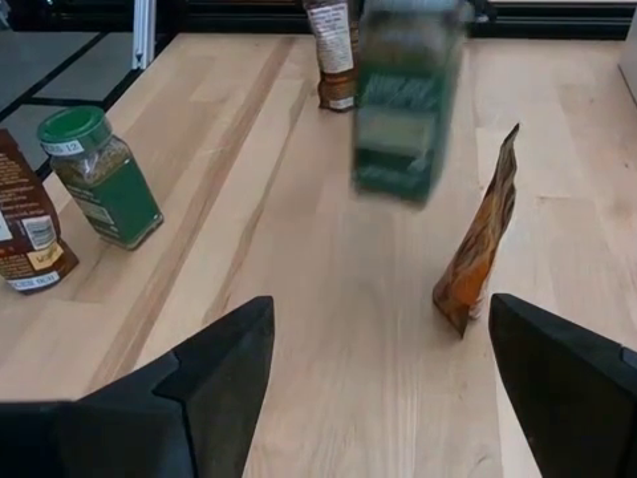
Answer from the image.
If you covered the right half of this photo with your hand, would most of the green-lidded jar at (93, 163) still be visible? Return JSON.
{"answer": "yes"}
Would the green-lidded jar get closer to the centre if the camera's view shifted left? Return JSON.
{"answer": "yes"}
